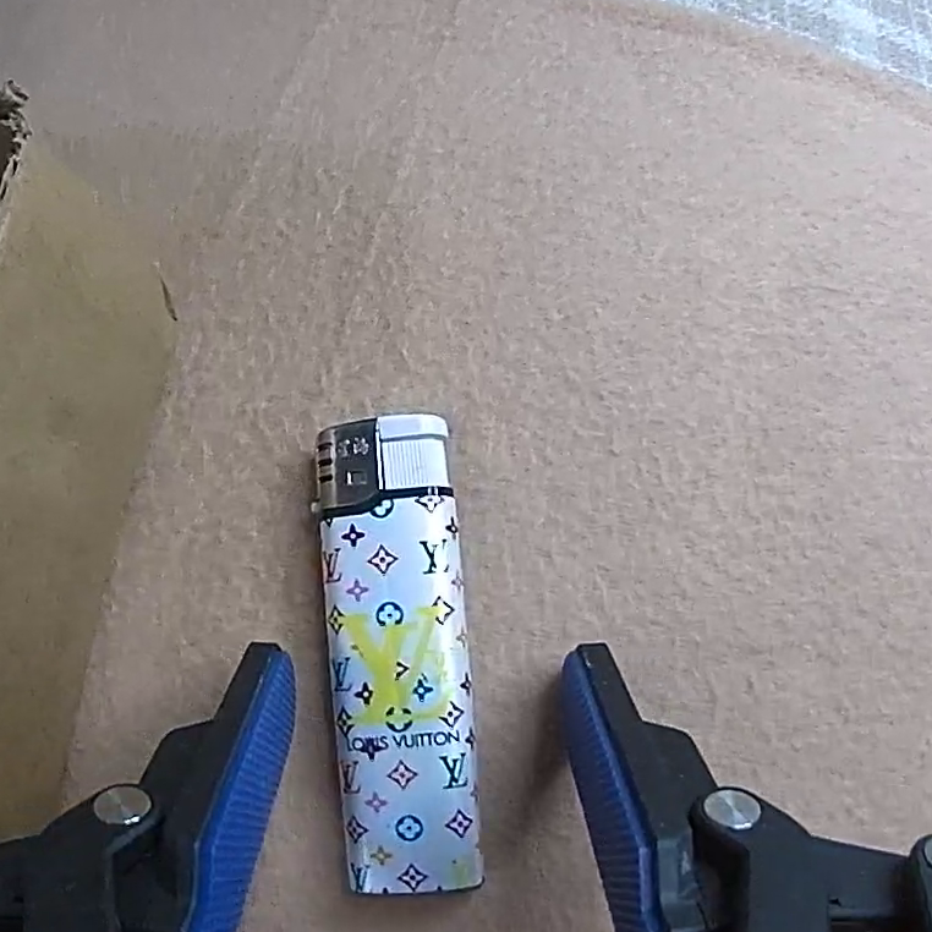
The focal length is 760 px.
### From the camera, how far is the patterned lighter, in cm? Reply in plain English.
The patterned lighter sits 12.4 centimeters from the camera.

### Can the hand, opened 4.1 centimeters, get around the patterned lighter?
Yes

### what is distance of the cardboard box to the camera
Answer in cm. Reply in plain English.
The cardboard box lies at roughly 8.7 centimeters from the camera.

